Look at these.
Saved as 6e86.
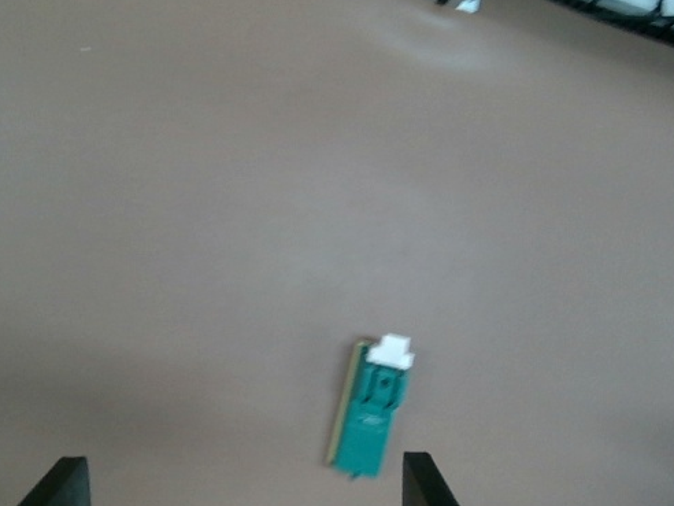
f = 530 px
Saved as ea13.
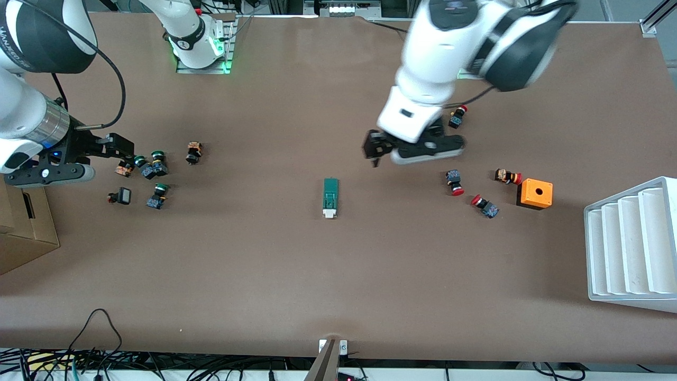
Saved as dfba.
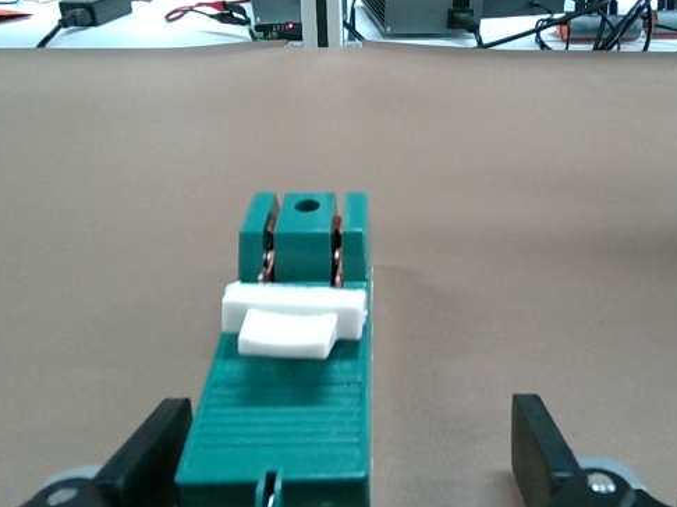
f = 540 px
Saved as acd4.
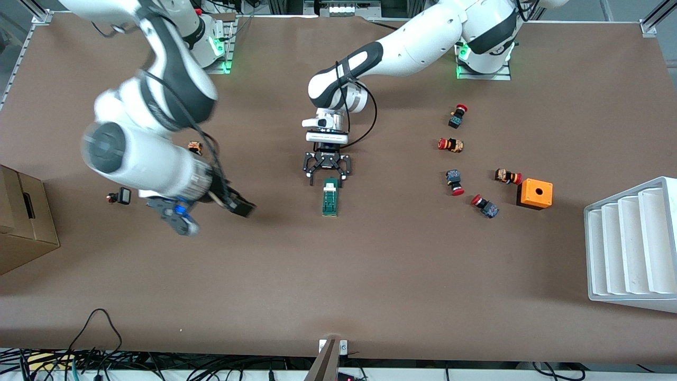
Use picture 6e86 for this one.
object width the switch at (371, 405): 53 mm
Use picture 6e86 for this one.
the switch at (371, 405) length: 136 mm
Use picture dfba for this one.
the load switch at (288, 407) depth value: 130 mm
